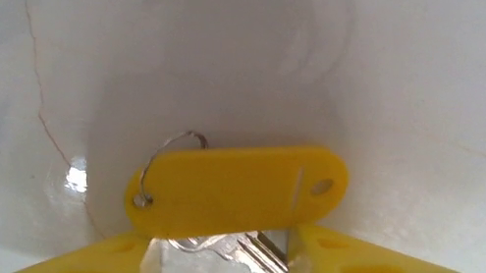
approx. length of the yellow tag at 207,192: 47 mm
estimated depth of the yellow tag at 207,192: 78 mm
